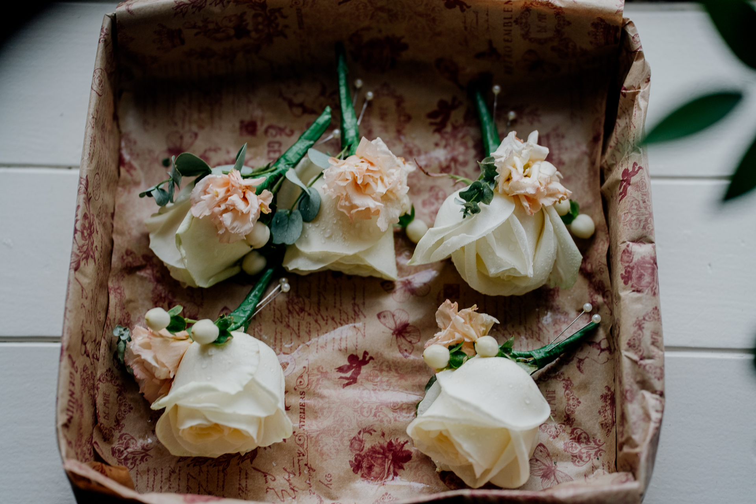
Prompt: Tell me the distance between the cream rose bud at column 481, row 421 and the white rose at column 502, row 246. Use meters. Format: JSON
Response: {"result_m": 0.075}

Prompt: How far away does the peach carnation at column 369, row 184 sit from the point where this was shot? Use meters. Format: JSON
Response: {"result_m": 0.336}

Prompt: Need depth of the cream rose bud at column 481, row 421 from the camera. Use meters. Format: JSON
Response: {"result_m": 0.305}

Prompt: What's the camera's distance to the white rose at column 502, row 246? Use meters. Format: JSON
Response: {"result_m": 0.338}

